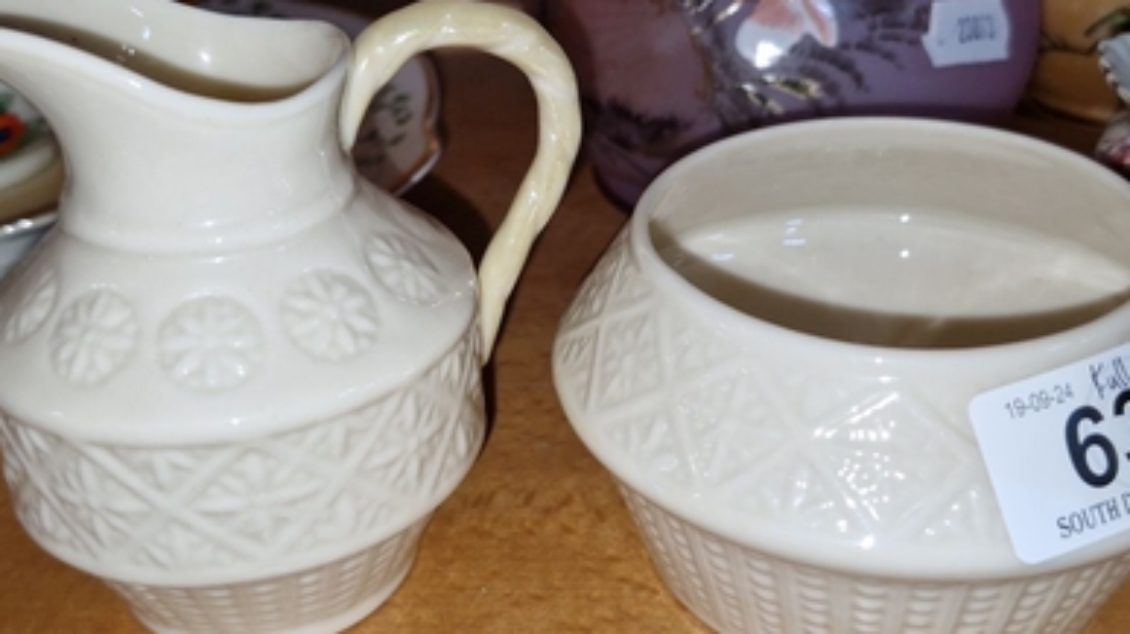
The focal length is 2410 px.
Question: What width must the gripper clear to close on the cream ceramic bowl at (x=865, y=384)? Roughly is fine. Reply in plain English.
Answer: To grasp the cream ceramic bowl at (x=865, y=384), the gripper must open about 4 inches.

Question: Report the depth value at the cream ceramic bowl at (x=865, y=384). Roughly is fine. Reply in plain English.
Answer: Along the camera's viewing axis, the cream ceramic bowl at (x=865, y=384) is 14 inches out.

